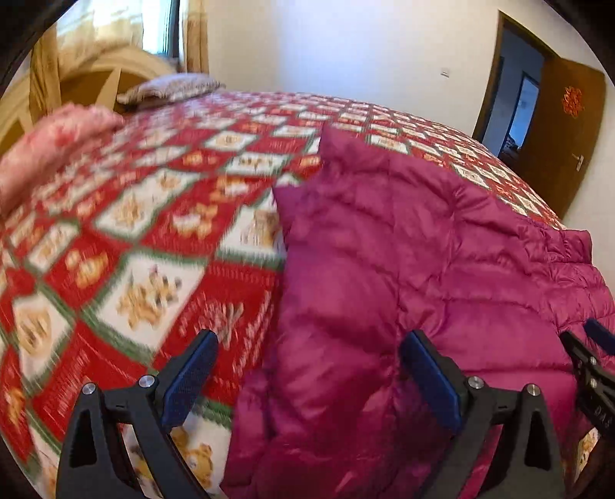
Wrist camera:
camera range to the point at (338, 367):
9 cm
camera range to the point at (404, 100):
159 cm
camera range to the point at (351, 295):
11 cm
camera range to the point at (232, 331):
14 cm
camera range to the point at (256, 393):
10 cm
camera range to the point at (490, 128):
260 cm
